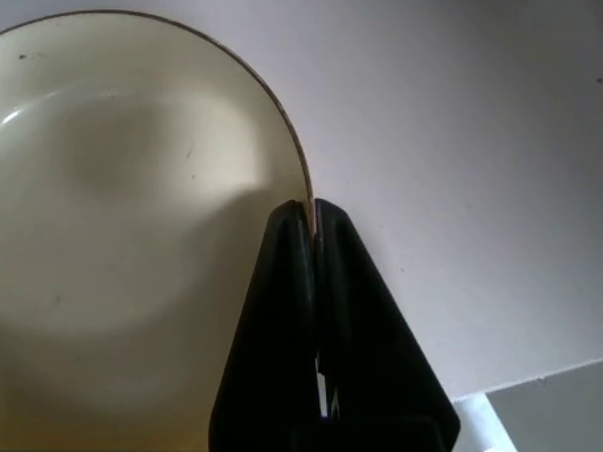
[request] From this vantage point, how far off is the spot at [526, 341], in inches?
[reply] 6.2 in
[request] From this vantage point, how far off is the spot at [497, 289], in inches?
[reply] 6.3 in
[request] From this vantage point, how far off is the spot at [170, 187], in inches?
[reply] 6.3 in
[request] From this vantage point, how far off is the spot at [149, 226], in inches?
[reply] 6.3 in
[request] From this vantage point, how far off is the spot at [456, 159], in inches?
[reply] 6.7 in
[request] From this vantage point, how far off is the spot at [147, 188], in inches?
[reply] 6.3 in
